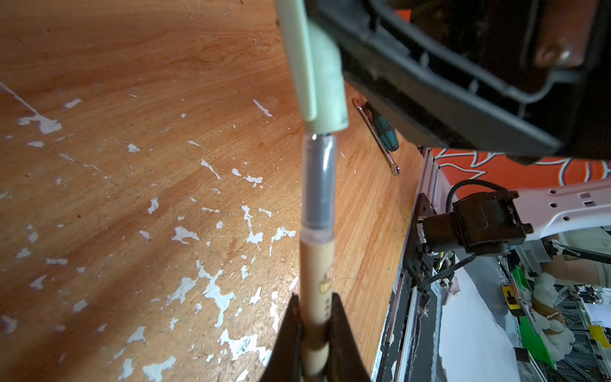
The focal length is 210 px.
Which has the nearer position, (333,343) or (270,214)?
(333,343)

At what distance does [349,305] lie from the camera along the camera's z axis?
9.92 inches

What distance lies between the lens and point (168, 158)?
179 mm

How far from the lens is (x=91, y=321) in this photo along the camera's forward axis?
0.410ft

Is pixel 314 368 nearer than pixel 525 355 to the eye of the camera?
Yes

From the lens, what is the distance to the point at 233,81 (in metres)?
0.25

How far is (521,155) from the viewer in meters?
0.07

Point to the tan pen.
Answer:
(316, 271)

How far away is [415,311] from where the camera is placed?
33.3cm

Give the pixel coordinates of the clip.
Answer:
(298, 66)

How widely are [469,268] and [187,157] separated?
0.65 metres

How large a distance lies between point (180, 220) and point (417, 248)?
14.66 inches

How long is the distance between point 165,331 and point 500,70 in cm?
21.4

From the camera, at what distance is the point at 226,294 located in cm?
17.4

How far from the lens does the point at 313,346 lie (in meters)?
0.07

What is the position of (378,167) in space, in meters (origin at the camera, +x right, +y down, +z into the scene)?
(0.127, -0.028, 0.401)

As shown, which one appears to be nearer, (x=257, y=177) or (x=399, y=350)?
(x=257, y=177)

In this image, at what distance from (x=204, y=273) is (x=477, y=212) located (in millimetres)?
378

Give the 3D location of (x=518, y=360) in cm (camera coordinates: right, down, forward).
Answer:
(53.1, 42.3, 54.8)
